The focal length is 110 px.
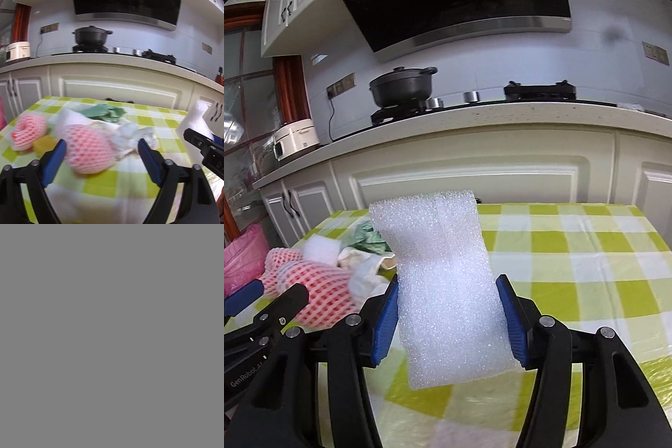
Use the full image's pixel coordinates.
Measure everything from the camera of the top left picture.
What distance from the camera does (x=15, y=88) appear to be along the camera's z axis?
0.523 metres

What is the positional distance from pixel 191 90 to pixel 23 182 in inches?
25.14

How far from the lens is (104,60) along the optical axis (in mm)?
403

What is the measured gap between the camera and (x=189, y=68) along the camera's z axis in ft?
2.843

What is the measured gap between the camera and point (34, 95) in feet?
1.763

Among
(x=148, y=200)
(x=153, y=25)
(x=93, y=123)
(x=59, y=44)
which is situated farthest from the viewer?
(x=59, y=44)

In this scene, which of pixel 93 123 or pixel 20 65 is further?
pixel 20 65

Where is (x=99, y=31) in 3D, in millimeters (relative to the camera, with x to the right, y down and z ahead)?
(-66, -494, 535)

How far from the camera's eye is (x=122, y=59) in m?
0.395

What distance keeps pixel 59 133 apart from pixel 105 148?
0.102 metres

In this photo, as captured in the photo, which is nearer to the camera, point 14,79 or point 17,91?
point 14,79

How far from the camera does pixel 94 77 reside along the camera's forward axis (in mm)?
471

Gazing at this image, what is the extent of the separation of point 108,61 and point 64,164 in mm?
386

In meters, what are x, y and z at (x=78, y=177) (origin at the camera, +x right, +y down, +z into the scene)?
(-0.058, 0.119, 0.165)

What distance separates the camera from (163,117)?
397 mm

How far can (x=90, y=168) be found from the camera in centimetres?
14.5

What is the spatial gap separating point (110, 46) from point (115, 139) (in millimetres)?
943
